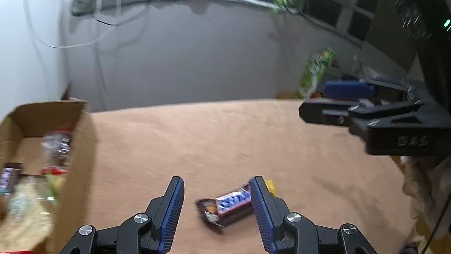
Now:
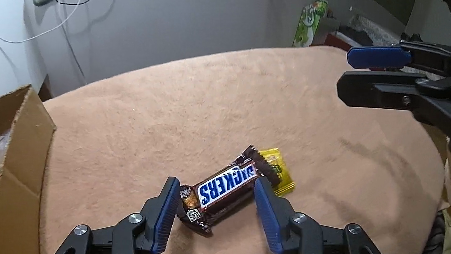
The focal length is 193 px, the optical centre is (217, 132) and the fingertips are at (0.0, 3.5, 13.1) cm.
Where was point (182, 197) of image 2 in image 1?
[206, 206]
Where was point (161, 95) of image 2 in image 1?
[190, 132]
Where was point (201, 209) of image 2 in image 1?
[218, 214]
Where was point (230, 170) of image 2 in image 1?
[239, 191]
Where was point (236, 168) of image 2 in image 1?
[243, 190]
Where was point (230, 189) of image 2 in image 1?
[239, 203]
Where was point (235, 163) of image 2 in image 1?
[242, 187]
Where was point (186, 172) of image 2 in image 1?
[208, 190]
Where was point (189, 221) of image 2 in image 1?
[209, 222]
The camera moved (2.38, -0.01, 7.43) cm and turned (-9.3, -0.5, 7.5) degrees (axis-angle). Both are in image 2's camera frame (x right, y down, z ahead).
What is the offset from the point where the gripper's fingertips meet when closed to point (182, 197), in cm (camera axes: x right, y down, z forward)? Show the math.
In image 1: (206, 206)
Lens distortion: small
With the camera's turn undone = (206, 206) rotated by (9.3, 0.5, -7.5) degrees = (215, 173)
Parallax in x = 215 − 182 = 33 px
Pixels from centre = 215 − 217 = -2 px
Depth = (focal length × move right − pixels from centre × move ahead) / parallax = (193 × 2.38 − (-2) × 7.43) / 33 = (459.34 − (-14.86)) / 33 = 474.2 / 33 = 14.4 cm
Right of the camera ≈ -2.8 cm
Down from the camera ≈ 5.1 cm
From the fingertips = (right, down, depth) − fingertips = (-2.8, 5.1, 14.4) − (0.0, 3.5, 13.1) = (-2.8, 1.6, 1.3) cm
If I closed now, would that point be between the fingertips? no
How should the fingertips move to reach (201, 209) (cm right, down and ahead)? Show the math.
In image 1: (218, 214)
Lens distortion: too large to triangulate
Estimated depth ≈ 12.3 cm
Right of the camera ≈ -1.1 cm
Down from the camera ≈ 5.3 cm
From the fingertips = (right, down, depth) − fingertips = (-1.1, 5.3, 12.3) − (0.0, 3.5, 13.1) = (-1.1, 1.8, -0.8) cm
If I closed now, would that point be between the fingertips? maybe
